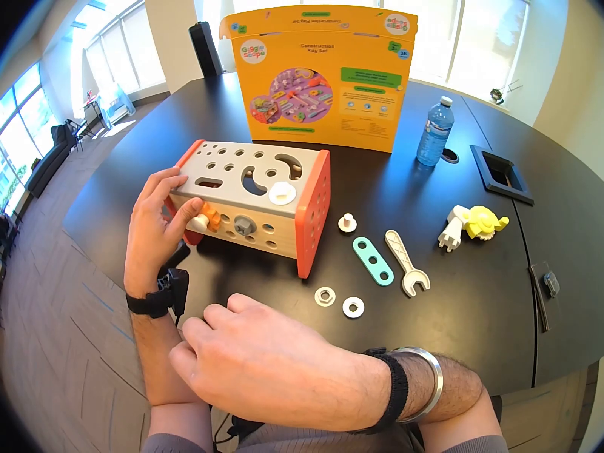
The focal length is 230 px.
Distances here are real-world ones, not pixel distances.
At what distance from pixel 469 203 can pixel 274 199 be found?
0.468 m

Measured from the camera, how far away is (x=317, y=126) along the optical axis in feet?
1.773

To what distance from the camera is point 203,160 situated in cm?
34.8

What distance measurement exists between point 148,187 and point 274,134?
1.293ft

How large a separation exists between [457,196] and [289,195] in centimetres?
44.3

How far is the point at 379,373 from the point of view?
120mm

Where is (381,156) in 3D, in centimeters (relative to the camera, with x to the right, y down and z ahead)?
(20.5, -18.2, 56.0)

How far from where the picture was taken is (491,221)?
1.218 feet

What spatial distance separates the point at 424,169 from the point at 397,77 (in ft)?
0.800

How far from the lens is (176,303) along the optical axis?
303mm

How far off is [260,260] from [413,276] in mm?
275

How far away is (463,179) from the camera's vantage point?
1.643 feet

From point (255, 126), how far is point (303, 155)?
0.321m

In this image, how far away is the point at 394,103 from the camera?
0.433 meters

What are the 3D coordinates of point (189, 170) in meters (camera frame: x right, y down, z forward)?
(-0.184, -0.090, 0.338)

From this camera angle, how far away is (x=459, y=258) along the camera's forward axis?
38.3cm

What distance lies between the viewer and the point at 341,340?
0.316m

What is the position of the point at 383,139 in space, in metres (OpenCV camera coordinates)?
(0.197, -0.216, 0.519)
